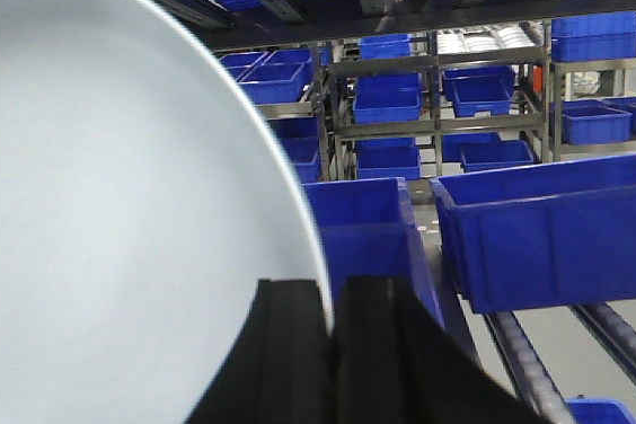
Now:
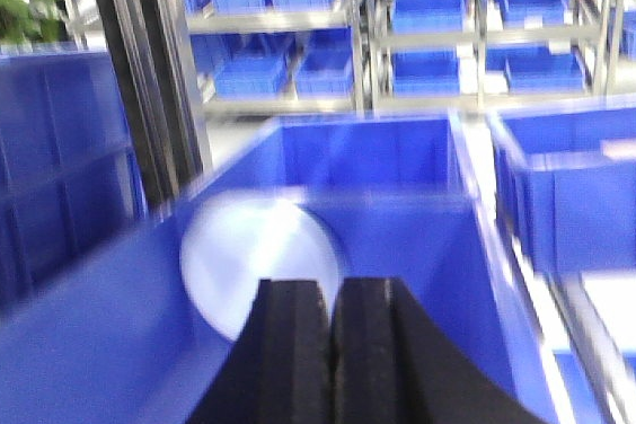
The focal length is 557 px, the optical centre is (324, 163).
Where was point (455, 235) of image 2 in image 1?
[393, 256]
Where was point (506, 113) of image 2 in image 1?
[448, 176]
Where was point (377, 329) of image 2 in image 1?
on the gripper
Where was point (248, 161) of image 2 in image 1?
hidden
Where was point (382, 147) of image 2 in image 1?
[339, 206]
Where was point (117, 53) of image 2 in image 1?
hidden
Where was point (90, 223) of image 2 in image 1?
hidden
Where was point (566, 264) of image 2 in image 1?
[497, 295]
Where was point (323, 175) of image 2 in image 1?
hidden
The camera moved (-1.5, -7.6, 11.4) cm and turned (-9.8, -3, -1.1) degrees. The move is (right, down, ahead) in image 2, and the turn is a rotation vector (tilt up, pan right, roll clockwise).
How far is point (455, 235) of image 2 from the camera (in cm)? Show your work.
Same point in image 1: (393, 256)
Lens distortion: small
Corrected for the turn = (393, 256) rotated by (9.8, 3, 1.1) degrees = (421, 162)
Disparity in y = 162 − 235 = -73 px
Pixels from centre = 162 − 163 = -1 px
Depth = (focal length × move down − pixels from centre × move ahead) / disparity = (557 × (-7.6) − (-1) × 11.4) / (-73) = (-4233.2 − (-11.4)) / (-73) = -4221.8 / (-73) = 57.8 cm
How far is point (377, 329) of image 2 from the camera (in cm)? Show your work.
Same point in image 1: it moves with the camera, so can't triangulate
Depth ≈ 9.6 cm
